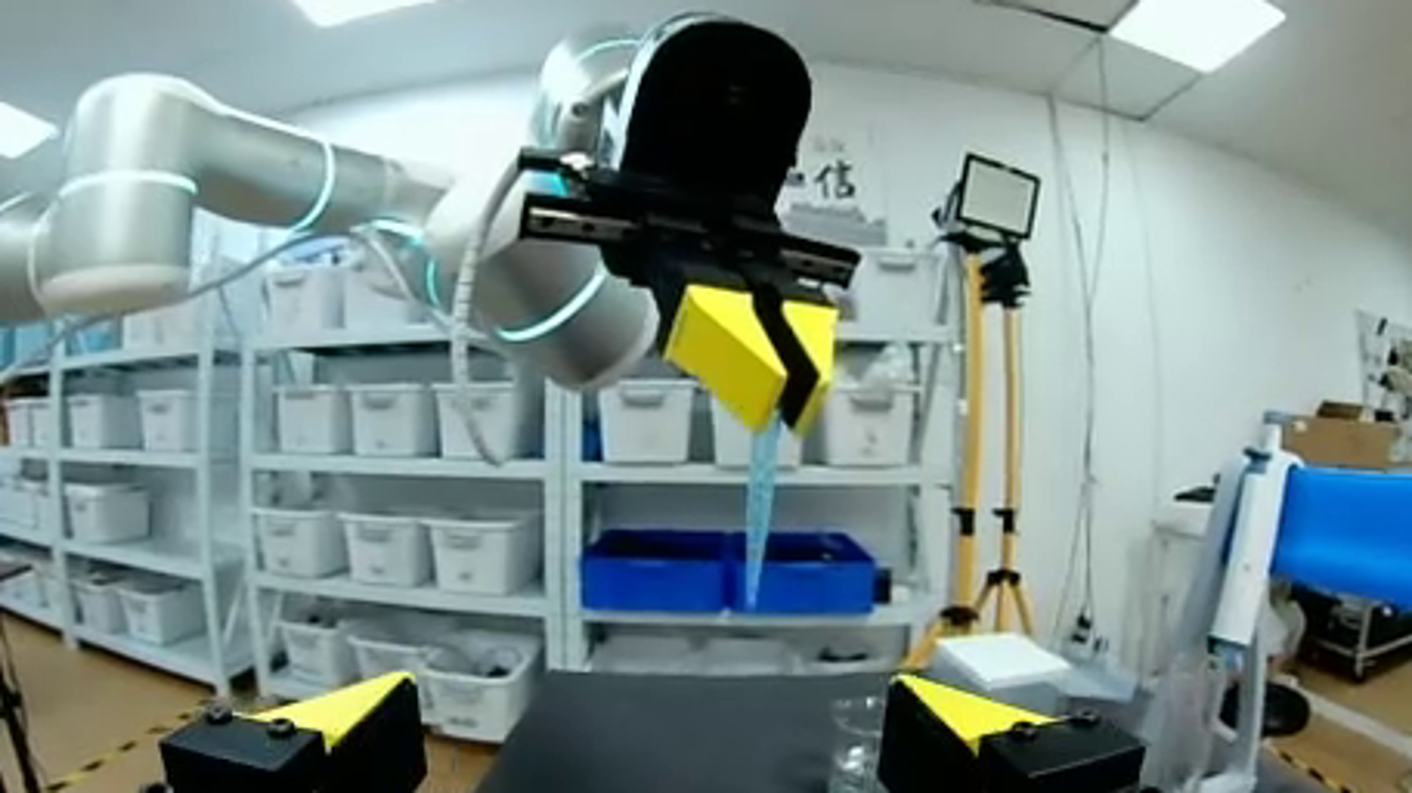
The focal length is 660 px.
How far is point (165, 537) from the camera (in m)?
2.431
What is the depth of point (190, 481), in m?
2.501
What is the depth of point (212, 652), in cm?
199.4
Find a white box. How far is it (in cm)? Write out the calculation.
Location: (648, 413)
Opposite edges: (602, 422), (688, 422)
Size in the image = 688 − 602 = 86 px
True size ≈ 24.4 cm
Distance from the camera = focal length × true size ÷ size in the image = 660 × 24.4 ÷ 86 = 187.3 cm
